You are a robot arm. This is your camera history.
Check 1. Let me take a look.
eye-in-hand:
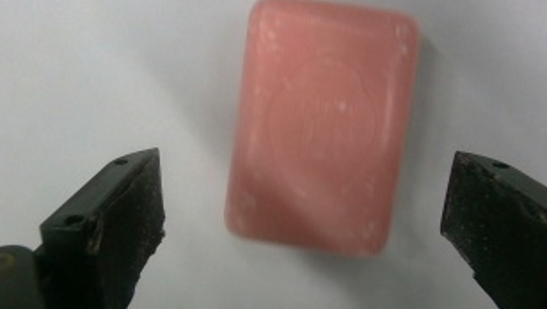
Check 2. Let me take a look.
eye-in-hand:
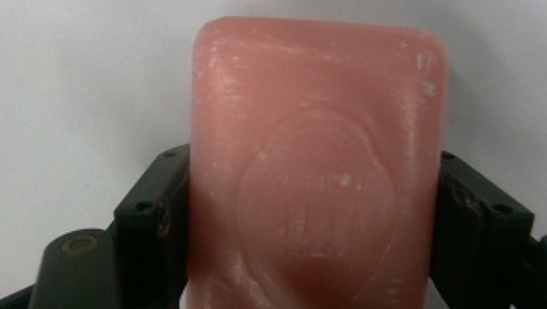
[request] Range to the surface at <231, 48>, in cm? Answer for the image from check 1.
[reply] I'd estimate 14.6 cm.
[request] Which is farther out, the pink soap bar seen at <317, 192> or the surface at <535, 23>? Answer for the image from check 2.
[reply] I'd go with the surface at <535, 23>.
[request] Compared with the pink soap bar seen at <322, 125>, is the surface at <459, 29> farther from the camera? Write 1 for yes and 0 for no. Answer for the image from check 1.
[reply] 1
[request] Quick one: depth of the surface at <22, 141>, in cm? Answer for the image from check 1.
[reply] 15.3 cm.
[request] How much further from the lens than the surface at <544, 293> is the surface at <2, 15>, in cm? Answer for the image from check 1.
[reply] by 8.1 cm
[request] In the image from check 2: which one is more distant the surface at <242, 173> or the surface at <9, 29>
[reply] Probably the surface at <9, 29>.
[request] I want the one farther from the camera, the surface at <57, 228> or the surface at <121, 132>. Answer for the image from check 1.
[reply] I think the surface at <121, 132>.
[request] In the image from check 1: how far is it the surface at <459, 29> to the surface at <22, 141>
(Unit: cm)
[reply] The distance is about 17.4 cm.
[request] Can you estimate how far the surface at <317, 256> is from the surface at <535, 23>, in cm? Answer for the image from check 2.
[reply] Estimated: 9.0 cm.
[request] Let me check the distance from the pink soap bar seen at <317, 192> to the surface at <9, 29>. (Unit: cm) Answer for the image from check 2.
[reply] Approximately 9.5 cm.
